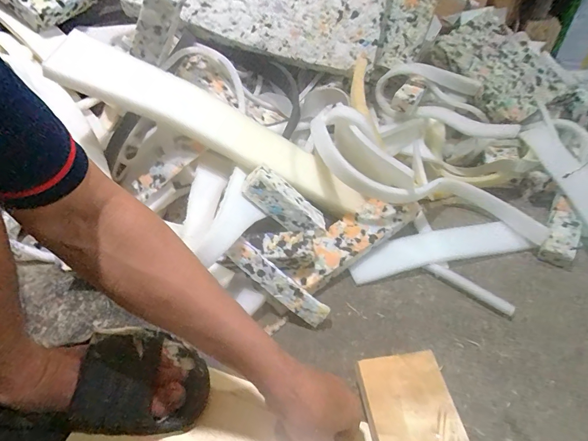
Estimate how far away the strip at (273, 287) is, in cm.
49.6
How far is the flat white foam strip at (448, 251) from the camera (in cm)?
59.3
